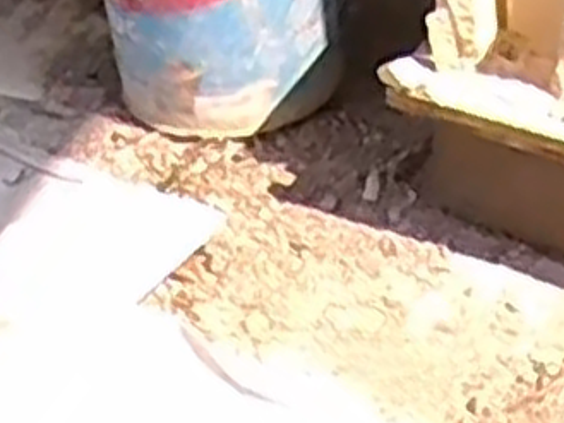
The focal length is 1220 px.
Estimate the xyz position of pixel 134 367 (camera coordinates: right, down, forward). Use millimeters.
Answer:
(-90, 95, 757)

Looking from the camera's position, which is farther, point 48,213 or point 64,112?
point 64,112

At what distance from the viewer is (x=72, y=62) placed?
3.323ft

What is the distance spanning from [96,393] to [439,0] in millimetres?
316

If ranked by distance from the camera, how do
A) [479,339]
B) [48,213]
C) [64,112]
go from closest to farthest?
1. [479,339]
2. [48,213]
3. [64,112]

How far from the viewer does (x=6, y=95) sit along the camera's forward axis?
39.04 inches

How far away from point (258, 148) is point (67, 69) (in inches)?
7.69

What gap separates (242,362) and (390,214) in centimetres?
16.2

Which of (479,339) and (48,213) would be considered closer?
(479,339)

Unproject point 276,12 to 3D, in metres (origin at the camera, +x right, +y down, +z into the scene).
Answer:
(-0.003, -0.140, 0.862)

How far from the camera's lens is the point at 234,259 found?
0.822m

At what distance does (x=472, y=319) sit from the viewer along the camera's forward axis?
0.769m

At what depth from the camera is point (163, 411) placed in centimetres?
73.6

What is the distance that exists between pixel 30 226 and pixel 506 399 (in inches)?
13.65

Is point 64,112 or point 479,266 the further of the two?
point 64,112

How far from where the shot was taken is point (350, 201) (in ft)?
2.829

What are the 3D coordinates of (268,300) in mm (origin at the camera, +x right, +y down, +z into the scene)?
(-9, 58, 795)

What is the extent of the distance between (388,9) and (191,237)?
0.341 metres

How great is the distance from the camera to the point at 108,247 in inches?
32.46

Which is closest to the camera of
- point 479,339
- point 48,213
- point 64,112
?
point 479,339

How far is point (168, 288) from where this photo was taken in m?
0.807

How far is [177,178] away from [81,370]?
185 millimetres

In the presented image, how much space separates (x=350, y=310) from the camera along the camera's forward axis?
2.564 ft
